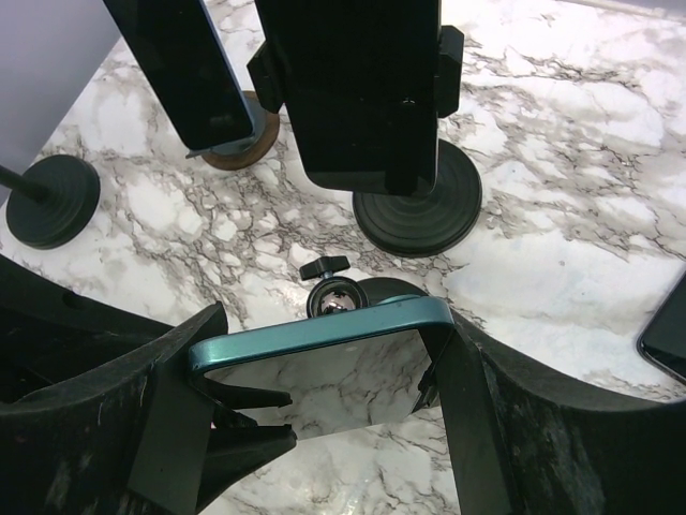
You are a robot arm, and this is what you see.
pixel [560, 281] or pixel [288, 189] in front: pixel [560, 281]
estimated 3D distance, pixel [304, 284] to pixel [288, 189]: 99 mm
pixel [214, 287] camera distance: 396 mm
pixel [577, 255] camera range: 330 mm
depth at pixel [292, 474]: 330 mm
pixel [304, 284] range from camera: 376 mm
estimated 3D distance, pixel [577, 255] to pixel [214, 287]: 315 mm
